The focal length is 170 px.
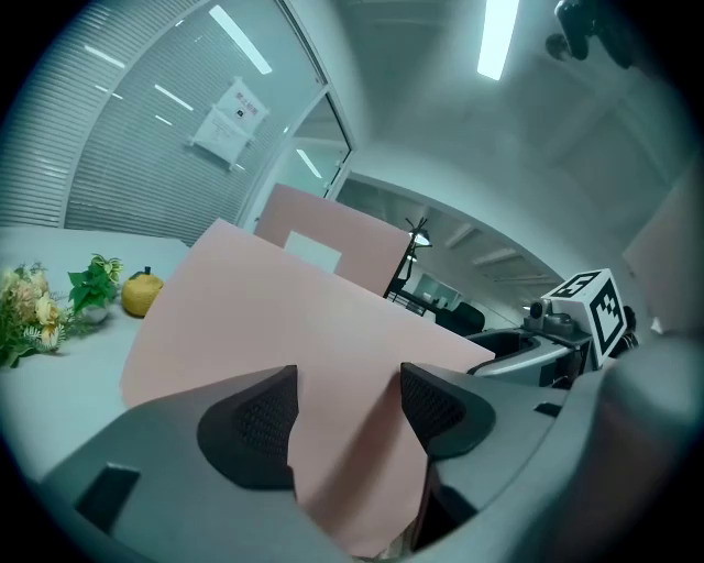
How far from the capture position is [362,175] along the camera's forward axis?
201.0 cm

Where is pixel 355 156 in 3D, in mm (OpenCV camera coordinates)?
(91, -1759, 1954)

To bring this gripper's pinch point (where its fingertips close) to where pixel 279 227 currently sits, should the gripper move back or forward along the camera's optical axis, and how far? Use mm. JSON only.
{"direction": "forward", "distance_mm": 135}

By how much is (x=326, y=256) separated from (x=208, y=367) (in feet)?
0.622

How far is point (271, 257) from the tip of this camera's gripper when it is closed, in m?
0.100

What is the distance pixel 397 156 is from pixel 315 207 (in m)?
2.400

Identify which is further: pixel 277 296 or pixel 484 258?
pixel 484 258

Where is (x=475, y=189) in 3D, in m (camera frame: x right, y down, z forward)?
(1.593, -1.195, 1.626)

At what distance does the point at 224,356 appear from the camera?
9.6 centimetres

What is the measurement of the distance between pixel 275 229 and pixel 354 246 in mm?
132

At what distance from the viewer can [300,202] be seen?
0.238 meters

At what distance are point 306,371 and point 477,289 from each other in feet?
20.195

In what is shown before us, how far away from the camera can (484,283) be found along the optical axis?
14.855 ft

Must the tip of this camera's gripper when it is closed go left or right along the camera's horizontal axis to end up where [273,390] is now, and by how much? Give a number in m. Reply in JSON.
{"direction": "left", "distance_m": 0.042}

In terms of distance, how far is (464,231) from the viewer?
323.1 centimetres

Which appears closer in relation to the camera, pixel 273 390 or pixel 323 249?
pixel 273 390

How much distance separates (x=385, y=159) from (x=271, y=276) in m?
2.521

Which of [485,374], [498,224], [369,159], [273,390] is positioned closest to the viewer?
[273,390]

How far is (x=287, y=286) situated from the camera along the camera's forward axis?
11.1cm

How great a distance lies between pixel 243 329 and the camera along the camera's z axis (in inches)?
4.01

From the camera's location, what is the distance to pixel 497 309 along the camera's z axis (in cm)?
443.9

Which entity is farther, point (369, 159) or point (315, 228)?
point (369, 159)

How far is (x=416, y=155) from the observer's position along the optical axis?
1.809 metres

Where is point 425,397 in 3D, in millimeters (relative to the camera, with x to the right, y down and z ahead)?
(36, 54, 65)

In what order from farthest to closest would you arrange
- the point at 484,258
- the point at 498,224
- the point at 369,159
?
the point at 484,258, the point at 369,159, the point at 498,224

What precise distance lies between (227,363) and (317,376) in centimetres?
6.5

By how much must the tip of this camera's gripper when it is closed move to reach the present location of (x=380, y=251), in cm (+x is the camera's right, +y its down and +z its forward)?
(3.4, -9.9, 11.4)
